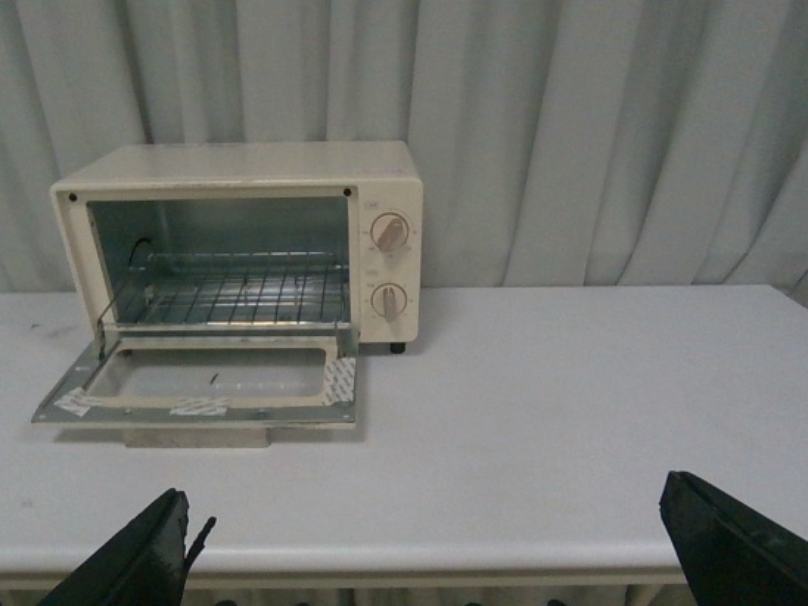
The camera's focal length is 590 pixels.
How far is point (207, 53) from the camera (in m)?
0.66
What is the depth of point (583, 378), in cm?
63.5
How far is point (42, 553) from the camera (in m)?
0.42
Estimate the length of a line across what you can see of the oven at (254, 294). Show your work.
Actual size ≈ 34.4 cm
Edges: (80, 294), (419, 294)
Apparent size = 419 - 80 = 339 px
